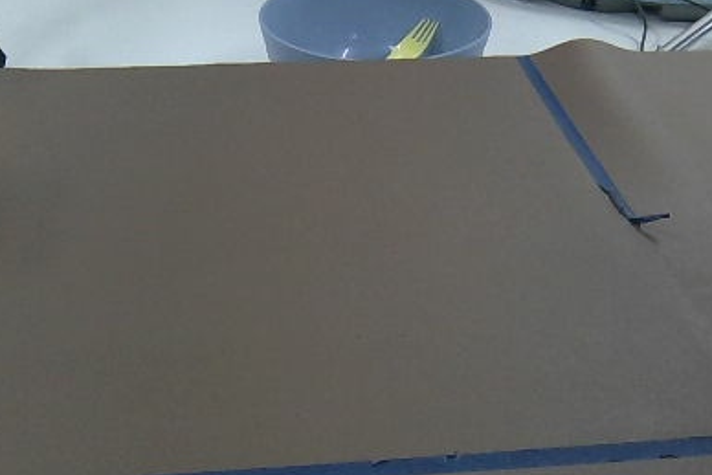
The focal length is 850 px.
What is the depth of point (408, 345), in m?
0.398
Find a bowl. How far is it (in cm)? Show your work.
Pixel: (342, 19)
Endpoints: (259, 20), (488, 16)
Size in the image = √((488 − 259)² + (20 − 16)²) = 229 px
True size ≈ 19.5 cm
Depth = focal length × true size ÷ size in the image = 850 × 19.5 ÷ 229 = 72.4 cm
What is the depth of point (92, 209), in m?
0.479
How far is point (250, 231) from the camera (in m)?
0.464
